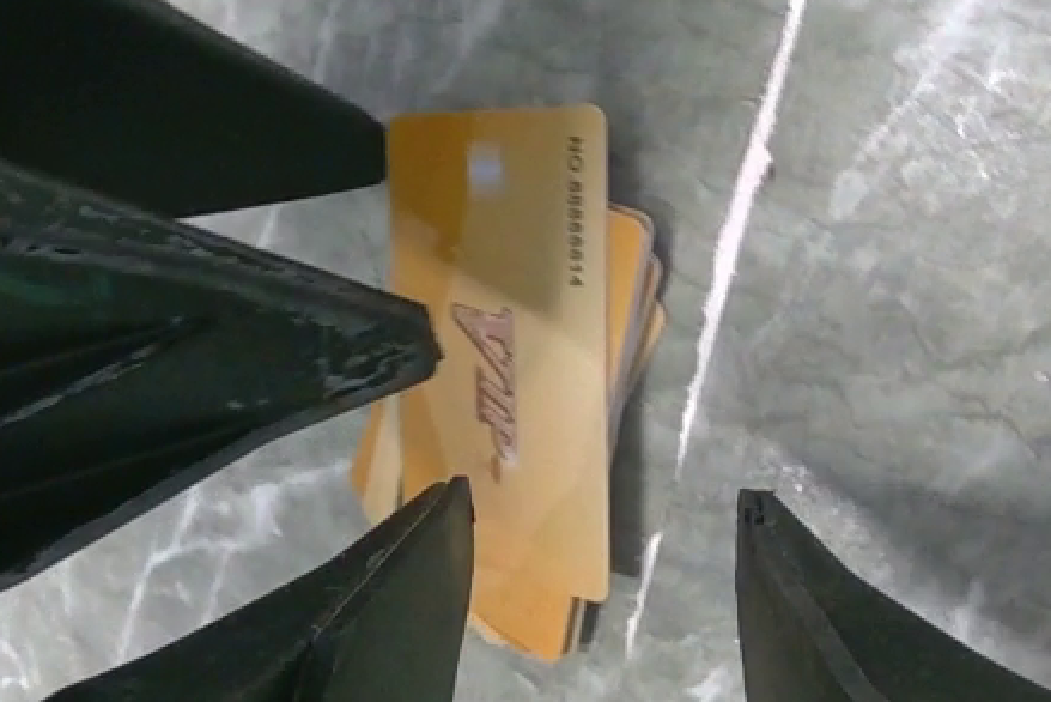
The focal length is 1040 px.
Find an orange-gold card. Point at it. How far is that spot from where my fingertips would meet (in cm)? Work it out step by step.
Where the fingertips would meet: at (598, 507), depth ~ 14.9 cm
Orange-gold card: at (496, 171), depth ~ 18.4 cm
Ahead = object depth - fingertip depth = 18.4 - 14.9 = 3.5 cm
Right of the fingertips ~ -1.9 cm
Down from the fingertips ~ -5.5 cm
Distance = sqrt(ahead**2 + right**2 + down**2) = sqrt(3.5**2 + (-1.9)**2 + (-5.5)**2) = 6.8 cm
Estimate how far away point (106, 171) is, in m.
0.191
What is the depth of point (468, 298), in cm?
19.3
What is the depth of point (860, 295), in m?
0.153
